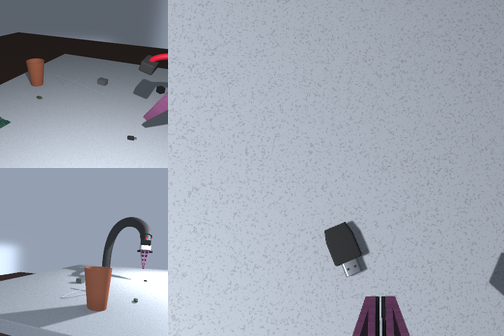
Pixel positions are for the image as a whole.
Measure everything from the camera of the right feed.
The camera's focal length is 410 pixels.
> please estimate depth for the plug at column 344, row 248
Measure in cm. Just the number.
20.1
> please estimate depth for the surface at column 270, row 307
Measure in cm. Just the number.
20.2
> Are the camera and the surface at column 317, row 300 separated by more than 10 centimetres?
Yes
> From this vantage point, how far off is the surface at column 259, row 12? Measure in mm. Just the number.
245
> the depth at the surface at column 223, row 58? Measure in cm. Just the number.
23.8
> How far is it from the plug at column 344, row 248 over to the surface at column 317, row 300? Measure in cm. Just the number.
2.9
